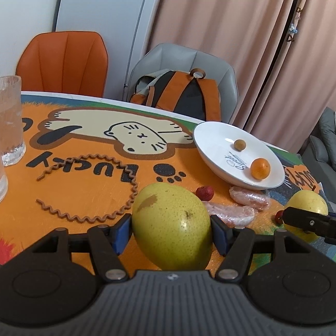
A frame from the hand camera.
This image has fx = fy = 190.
<question>what is distance of the orange chair at (64, 63) to the camera
(A) 31.1 cm
(B) 77.1 cm
(C) 49.0 cm
(D) 19.8 cm</question>
<answer>(B)</answer>
<question>Checking: how far is the point at (294, 104) from my camera right now?
(A) 145.9 cm
(B) 317.7 cm</question>
<answer>(A)</answer>
<question>Need depth of the point at (86, 287) from the camera.
(A) 8.5 cm
(B) 4.9 cm</question>
<answer>(B)</answer>
<question>how far away is the point at (182, 266) from the camera in this shot
(A) 11.1 cm
(B) 16.1 cm</question>
<answer>(A)</answer>
